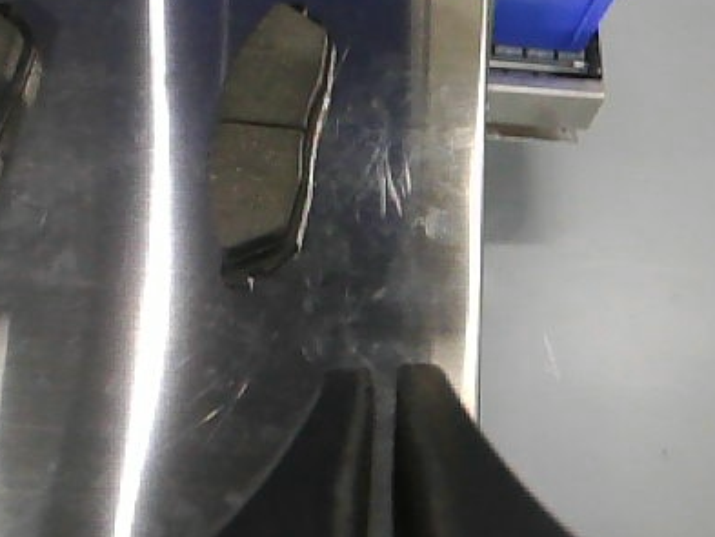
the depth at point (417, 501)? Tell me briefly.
The range from the camera to point (417, 501) is 85 mm.

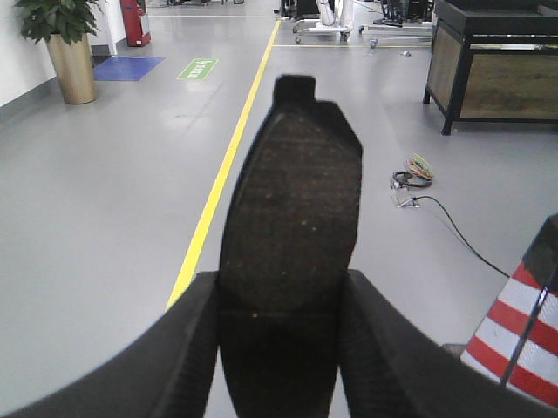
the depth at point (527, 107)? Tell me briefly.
The range from the camera to point (527, 107) is 2658 mm.

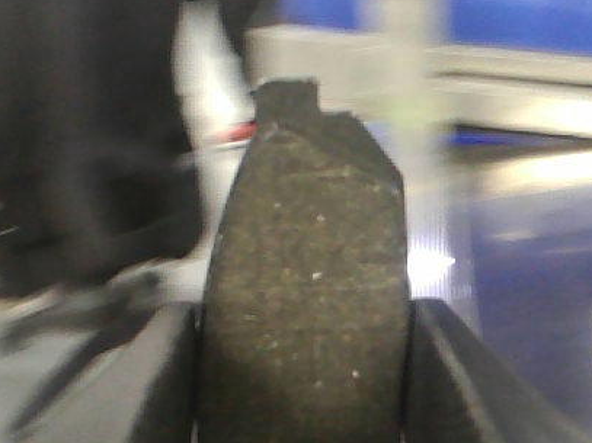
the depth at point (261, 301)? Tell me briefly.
The range from the camera to point (261, 301) is 110 mm.

